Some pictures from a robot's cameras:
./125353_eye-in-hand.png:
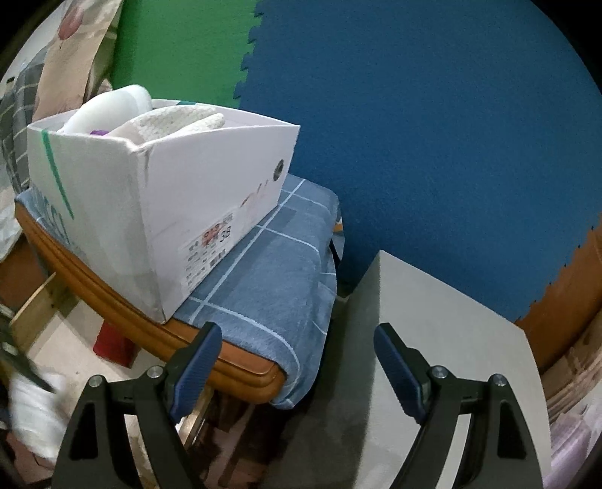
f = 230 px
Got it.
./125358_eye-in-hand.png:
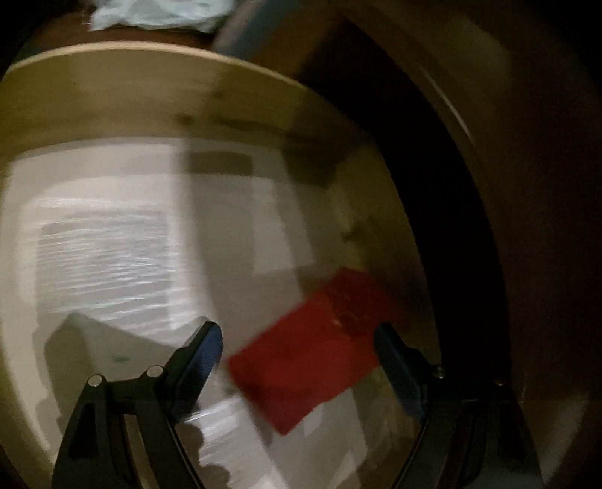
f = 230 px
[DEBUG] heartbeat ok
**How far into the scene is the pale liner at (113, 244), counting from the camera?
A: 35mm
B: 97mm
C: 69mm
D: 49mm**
B

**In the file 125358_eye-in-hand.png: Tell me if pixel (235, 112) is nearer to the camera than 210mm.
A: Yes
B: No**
A

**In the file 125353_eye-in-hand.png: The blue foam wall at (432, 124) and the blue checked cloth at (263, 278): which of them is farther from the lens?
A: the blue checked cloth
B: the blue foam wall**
B

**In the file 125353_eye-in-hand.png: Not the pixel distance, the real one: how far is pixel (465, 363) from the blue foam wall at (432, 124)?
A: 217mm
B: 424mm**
B

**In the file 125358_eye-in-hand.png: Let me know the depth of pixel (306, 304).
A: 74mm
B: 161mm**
B

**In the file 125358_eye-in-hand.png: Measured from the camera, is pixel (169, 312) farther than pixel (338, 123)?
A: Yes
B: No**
B

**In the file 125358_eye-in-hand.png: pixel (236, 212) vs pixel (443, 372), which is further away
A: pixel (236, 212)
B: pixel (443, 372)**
A

